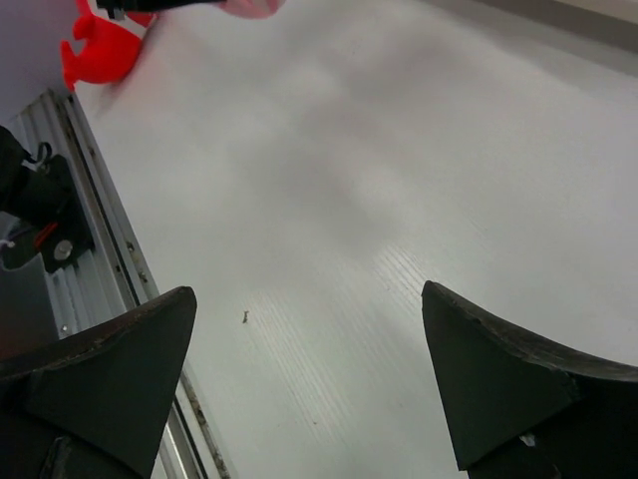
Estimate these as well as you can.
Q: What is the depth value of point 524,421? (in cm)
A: 7.4 centimeters.
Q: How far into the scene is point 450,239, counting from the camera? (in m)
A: 0.331 meters.
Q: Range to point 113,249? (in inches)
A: 18.5 inches.
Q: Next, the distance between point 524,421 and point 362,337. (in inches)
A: 10.0 inches.
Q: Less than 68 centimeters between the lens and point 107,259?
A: Yes.
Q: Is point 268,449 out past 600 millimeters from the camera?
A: No.
